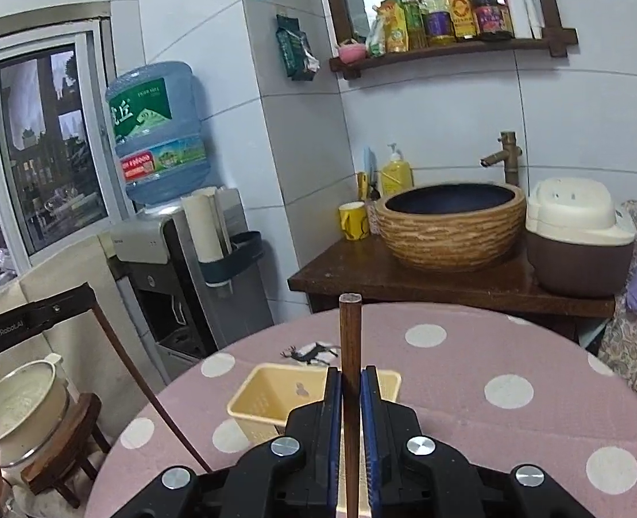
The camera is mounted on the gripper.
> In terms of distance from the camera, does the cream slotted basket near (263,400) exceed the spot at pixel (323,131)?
No
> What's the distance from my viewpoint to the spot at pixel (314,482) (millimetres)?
68 mm
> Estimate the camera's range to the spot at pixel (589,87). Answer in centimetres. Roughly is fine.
70 cm
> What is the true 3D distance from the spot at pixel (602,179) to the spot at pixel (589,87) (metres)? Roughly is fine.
0.28 m
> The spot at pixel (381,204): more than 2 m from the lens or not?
No
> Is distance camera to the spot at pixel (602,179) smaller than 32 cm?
No
